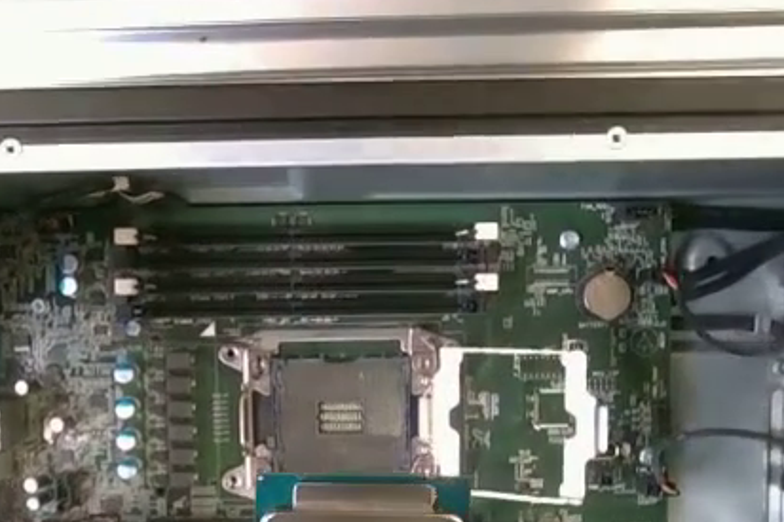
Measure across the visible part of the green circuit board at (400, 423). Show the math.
Actual size ≈ 27.8 cm
Endpoints: (24, 420), (666, 426)
Apparent size = √((666 − 24)² + (426 − 420)²) = 642 px
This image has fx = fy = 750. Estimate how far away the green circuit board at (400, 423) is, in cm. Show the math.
Distance = focal length × actual size / apparent size = 750 × 27.8 / 642 = 32.5 cm
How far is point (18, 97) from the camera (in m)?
0.170
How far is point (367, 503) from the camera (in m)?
0.158
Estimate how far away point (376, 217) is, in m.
0.320
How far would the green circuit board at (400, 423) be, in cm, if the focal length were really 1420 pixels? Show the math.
Distance = focal length × actual size / apparent size = 1420 × 27.8 / 642 = 61.5 cm
